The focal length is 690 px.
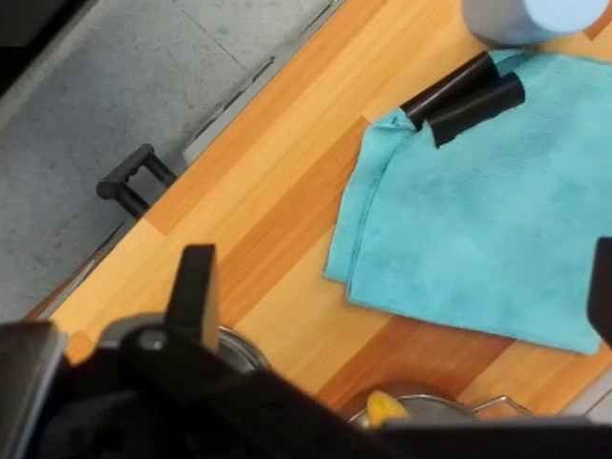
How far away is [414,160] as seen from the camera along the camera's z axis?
1.201 feet

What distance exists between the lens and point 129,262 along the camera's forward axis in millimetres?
377

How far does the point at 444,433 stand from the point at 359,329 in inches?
11.95

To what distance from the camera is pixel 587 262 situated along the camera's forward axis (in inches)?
15.00

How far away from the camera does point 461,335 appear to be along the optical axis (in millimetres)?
402

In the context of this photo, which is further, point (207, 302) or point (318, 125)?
point (318, 125)

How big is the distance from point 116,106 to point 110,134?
0.040 meters

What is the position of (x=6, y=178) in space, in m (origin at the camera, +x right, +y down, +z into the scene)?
(-0.413, -0.070, 0.942)

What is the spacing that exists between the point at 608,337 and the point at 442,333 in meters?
0.248

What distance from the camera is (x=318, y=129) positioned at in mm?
369

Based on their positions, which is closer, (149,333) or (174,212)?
(149,333)

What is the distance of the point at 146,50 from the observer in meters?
0.925

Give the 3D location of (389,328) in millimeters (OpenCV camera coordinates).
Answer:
(48, 56, 400)

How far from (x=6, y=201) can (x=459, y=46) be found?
30.21 inches

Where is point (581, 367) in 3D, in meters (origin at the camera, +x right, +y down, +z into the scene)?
(0.158, 0.079, 0.407)

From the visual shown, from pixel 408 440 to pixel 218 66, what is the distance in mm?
900

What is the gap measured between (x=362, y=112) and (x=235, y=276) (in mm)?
114

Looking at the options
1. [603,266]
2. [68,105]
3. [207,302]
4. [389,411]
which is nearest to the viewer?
[207,302]

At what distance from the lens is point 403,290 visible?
38.1 cm

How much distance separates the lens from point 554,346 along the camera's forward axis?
386 mm

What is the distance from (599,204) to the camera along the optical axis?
0.377 metres

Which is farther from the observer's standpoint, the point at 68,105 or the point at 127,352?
the point at 68,105

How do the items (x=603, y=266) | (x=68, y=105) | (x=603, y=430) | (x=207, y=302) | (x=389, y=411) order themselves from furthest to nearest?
1. (x=68, y=105)
2. (x=389, y=411)
3. (x=603, y=266)
4. (x=207, y=302)
5. (x=603, y=430)
